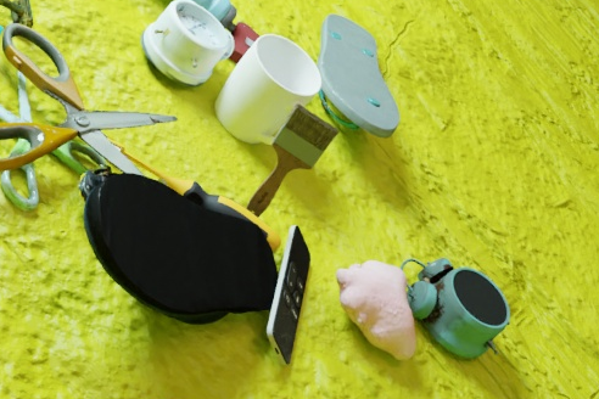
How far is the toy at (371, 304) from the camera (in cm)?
106.3
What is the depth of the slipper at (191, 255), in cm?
92.9
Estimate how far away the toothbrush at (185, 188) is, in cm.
103.6
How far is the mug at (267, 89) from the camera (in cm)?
113.5
